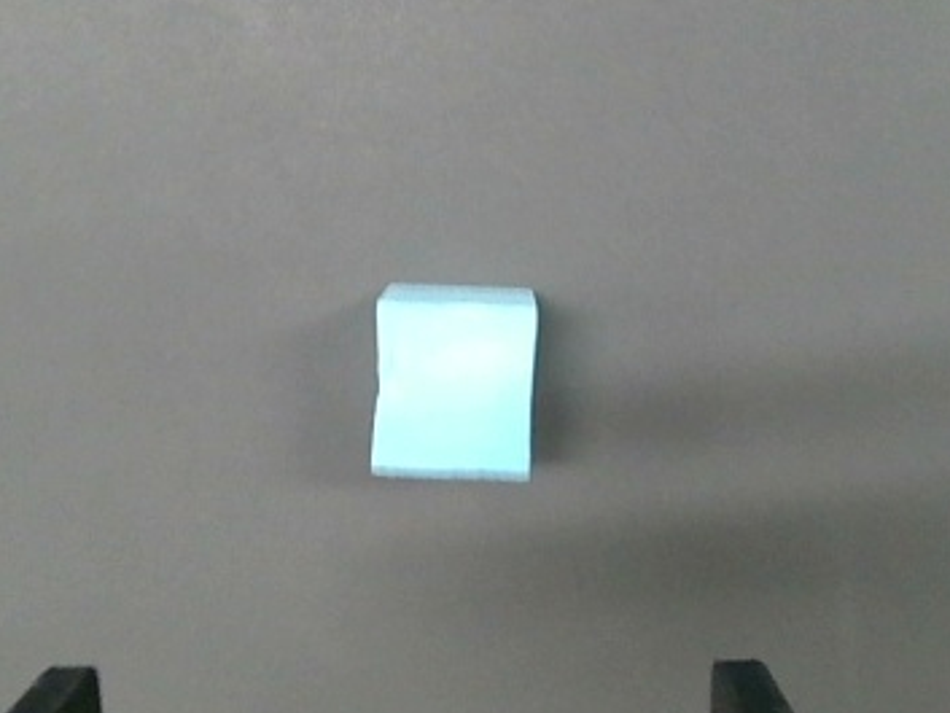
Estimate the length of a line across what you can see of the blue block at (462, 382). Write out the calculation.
Real size ~ 5.3 cm
Opposite edges: (380, 379), (531, 385)
Apparent size = sqrt((531 - 380)**2 + (385 - 379)**2) = 151 px
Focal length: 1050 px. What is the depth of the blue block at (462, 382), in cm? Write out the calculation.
Distance = focal length * real size / apparent size = 1050 * 5.3 / 151 = 36.9 cm
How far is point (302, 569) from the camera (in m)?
0.435
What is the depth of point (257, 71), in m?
0.405
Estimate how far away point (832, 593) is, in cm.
43.4
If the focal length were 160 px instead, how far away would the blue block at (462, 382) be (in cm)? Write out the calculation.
Distance = focal length * real size / apparent size = 160 * 5.3 / 151 = 5.6 cm
